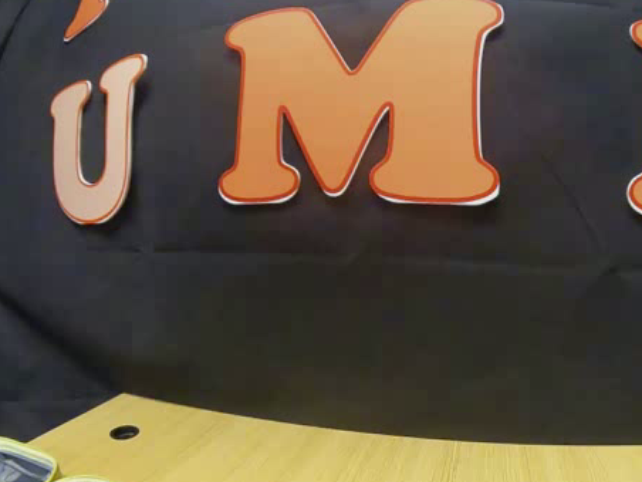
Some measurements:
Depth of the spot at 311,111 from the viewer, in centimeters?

The spot at 311,111 sits about 53.9 centimeters away.

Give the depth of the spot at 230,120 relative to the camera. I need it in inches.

Its depth is about 23.0 inches.

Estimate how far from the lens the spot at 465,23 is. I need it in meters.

I'd say 0.459 meters.

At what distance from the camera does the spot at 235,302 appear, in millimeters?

It's 637 millimeters away.

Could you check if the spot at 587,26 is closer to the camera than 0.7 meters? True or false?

true

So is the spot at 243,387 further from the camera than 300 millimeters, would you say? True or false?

true

